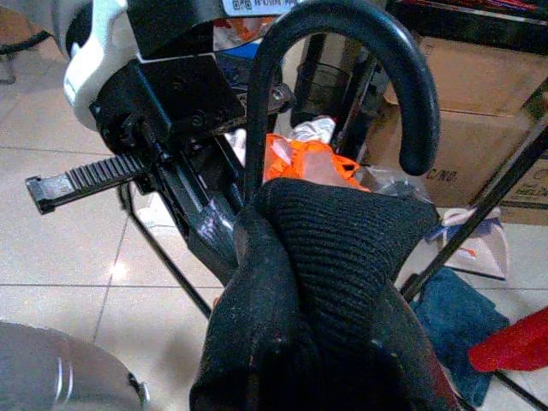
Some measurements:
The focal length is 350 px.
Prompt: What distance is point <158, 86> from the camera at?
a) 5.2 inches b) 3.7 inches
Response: a

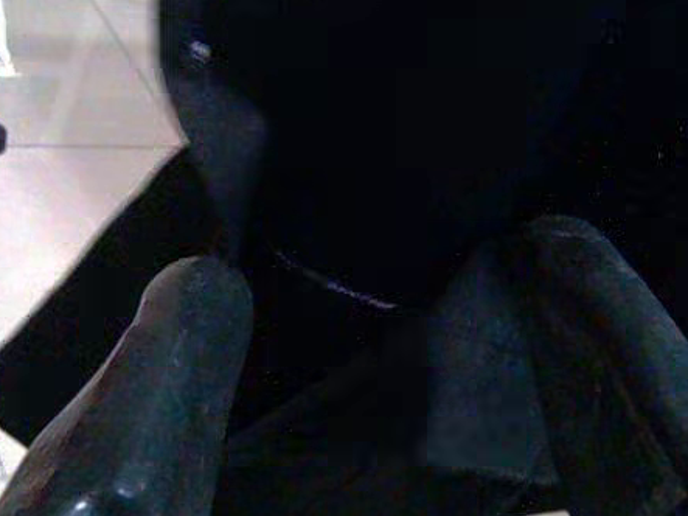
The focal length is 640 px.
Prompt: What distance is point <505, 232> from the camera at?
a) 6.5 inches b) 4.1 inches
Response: b

